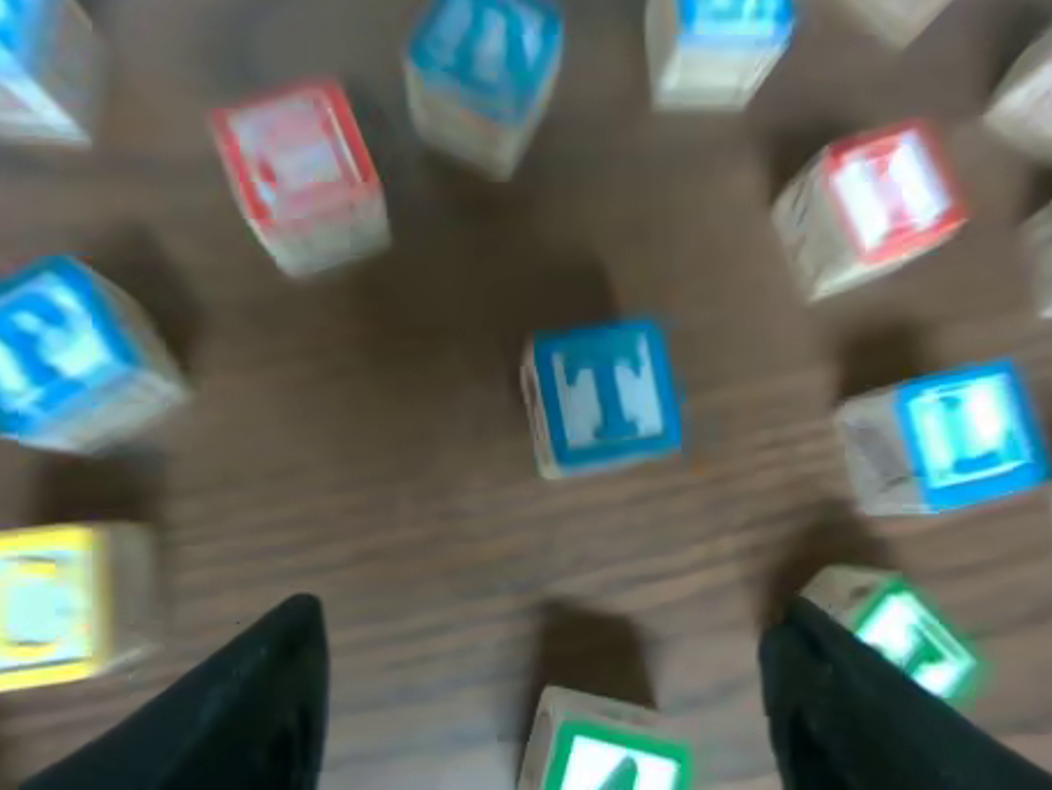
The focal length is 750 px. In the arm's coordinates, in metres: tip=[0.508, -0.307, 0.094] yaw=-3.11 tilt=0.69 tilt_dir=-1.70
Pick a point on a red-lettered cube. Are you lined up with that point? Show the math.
Red-lettered cube: pixel (300, 169)
Where the gripper would land if it went straight down: (482, 594)
Gap right in the image ~ -0.047 m
Gap up in the image ~ 0.095 m
Image right, in the arm's axes = (cos(yaw), sin(yaw)) = (cos(-3.11), sin(-3.11)) = (-1.000, -0.032)
Image up, in the arm's axes = (-sin(yaw), cos(yaw)) = (0.032, -1.000)
Move = gap right * image right + gap up * image up = -0.047 * (-1.000, -0.032) + 0.095 * (0.032, -1.000) = (0.050, -0.093) m
New position = tip + move = (0.508, -0.307) + (0.050, -0.093) = (0.558, -0.400) m
Length of the move = sqrt(0.050**2 + (-0.093)**2) = 0.106 m
Lined up (within 0.02 m)? 0.106 >= 0.02, so no
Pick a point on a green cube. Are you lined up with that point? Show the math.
Green cube: pixel (868, 597)
Where the gripper would land if it went straight down: (482, 594)
Gap right in the image ~ 0.085 m
Gap up in the image ~ 0.001 m
Image right, in the arm's axes = (cos(yaw), sin(yaw)) = (cos(-3.11), sin(-3.11)) = (-1.000, -0.032)
Image up, in the arm's axes = (-sin(yaw), cos(yaw)) = (0.032, -1.000)
Move = gap right * image right + gap up * image up = 0.085 * (-1.000, -0.032) + 0.001 * (0.032, -1.000) = (-0.085, -0.004) m
New position = tip + move = (0.508, -0.307) + (-0.085, -0.004) = (0.423, -0.311) m
Length of the move = sqrt((-0.085)**2 + (-0.004)**2) = 0.085 m
Lined up (within 0.02 m)? 0.085 >= 0.02, so no
